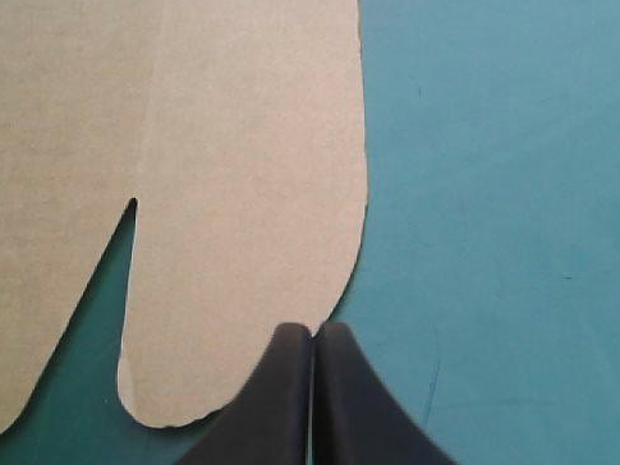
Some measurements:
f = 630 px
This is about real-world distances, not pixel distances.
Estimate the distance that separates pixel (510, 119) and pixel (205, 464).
23.7 cm
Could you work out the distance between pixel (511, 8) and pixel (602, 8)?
4.2 cm
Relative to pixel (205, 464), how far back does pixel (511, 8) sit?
23.6 cm
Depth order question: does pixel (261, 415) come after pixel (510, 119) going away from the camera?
nope
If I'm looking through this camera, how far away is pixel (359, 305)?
23.7 cm
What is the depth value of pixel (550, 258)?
24.4 cm
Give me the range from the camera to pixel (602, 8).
30.4 cm
